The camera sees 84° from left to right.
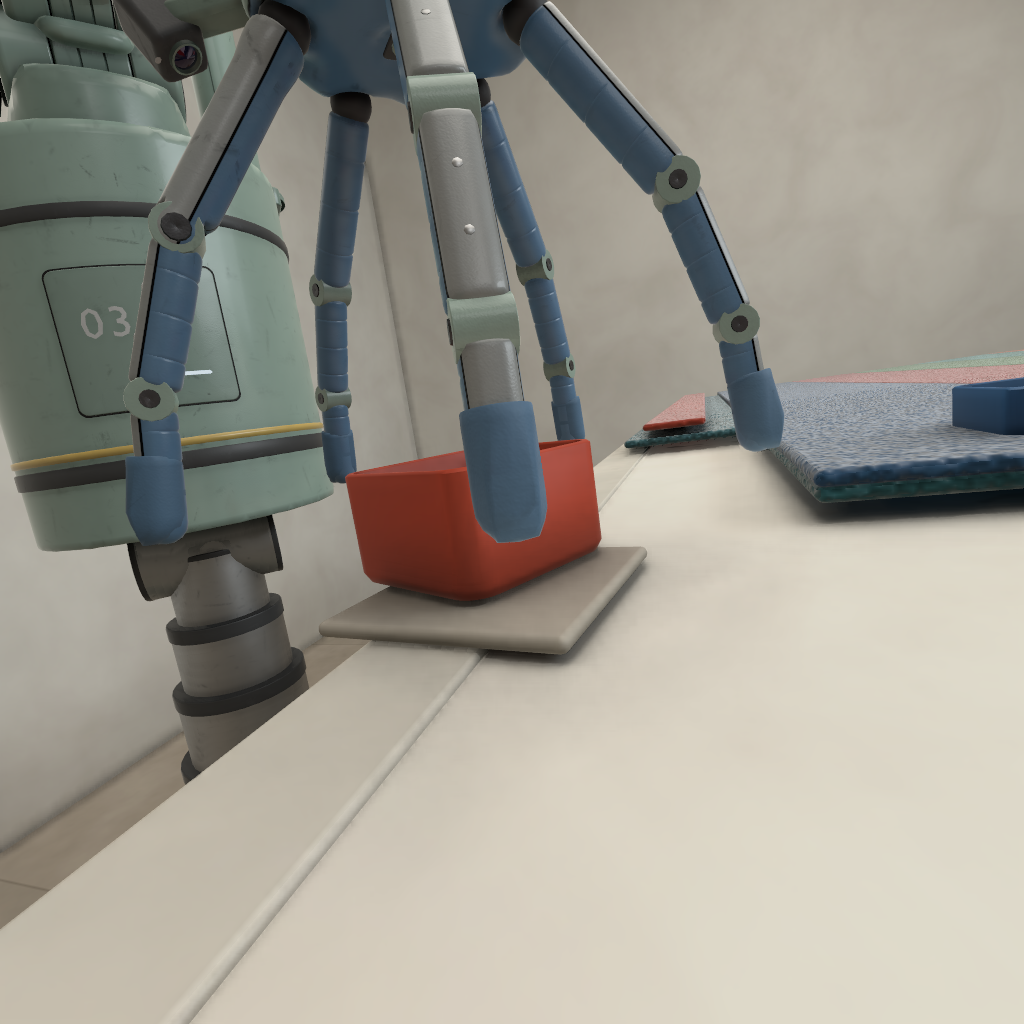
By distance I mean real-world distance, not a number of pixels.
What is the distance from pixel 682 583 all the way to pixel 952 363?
1.48 metres

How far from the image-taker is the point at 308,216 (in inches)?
102.39

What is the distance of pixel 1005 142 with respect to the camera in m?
2.27

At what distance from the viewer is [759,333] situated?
268.5 centimetres

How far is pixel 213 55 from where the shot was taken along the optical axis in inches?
23.82

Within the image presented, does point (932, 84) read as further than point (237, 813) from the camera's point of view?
Yes

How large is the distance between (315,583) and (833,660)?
251.5 cm

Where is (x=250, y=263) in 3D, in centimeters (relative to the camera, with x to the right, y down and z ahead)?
(-24.9, -23.6, 54.0)

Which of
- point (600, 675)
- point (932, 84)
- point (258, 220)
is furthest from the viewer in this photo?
point (932, 84)

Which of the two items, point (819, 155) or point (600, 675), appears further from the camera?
point (819, 155)

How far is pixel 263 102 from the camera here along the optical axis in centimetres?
16.5

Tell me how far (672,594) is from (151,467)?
15.8cm

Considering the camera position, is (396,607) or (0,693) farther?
(0,693)

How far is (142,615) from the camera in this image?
1.71m

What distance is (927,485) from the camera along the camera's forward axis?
215mm

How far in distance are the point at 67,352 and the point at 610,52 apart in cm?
305.8

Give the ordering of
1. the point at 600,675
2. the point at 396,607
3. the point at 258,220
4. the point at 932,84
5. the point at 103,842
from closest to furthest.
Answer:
the point at 600,675, the point at 396,607, the point at 258,220, the point at 103,842, the point at 932,84

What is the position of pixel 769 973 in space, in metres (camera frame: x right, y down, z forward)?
(0.028, 0.050, 0.061)

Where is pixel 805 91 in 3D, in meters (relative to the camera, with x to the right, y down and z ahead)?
(1.258, -1.803, 2.434)

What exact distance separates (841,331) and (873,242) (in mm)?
377

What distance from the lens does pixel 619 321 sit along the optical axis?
286.9 cm

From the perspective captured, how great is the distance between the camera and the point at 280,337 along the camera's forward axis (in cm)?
57.2

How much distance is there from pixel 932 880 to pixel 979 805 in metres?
0.02
